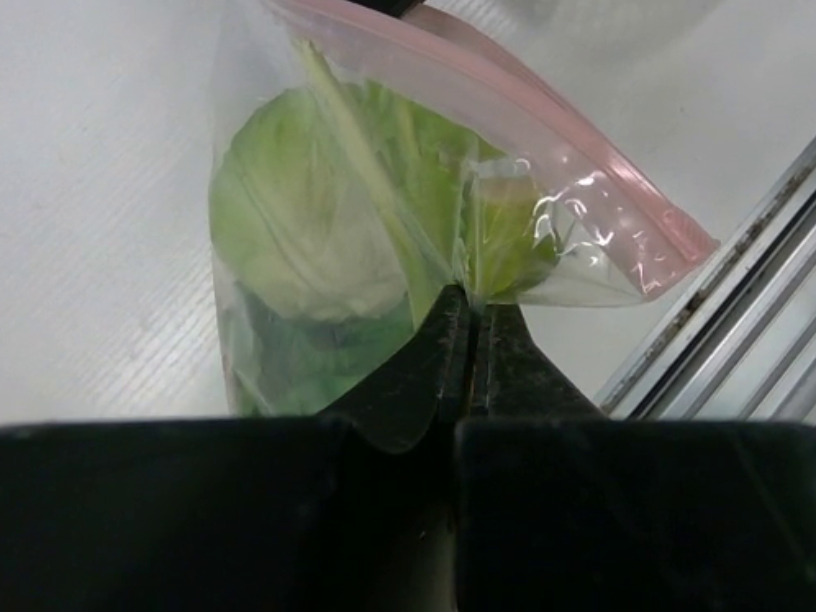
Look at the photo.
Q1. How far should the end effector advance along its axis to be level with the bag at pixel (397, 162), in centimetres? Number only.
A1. 2.8

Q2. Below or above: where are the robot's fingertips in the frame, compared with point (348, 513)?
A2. above

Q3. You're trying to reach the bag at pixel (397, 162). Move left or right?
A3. left

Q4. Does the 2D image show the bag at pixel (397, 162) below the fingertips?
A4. no

